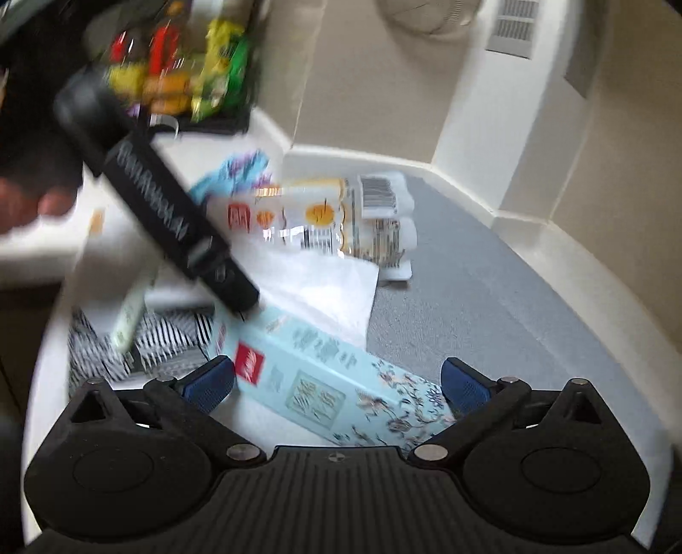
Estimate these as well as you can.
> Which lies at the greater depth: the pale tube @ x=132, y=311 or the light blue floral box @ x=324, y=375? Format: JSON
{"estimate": "pale tube"}
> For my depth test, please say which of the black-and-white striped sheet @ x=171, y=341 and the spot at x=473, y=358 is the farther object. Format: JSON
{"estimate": "spot at x=473, y=358"}
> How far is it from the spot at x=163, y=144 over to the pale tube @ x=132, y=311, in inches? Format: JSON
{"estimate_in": 17.1}
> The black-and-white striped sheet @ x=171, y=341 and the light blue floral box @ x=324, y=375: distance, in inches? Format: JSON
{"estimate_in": 3.4}
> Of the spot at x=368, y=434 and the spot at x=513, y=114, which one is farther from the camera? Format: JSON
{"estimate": "spot at x=513, y=114"}
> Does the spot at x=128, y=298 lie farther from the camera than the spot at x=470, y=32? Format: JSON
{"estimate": false}
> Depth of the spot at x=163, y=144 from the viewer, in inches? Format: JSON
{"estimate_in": 17.6}
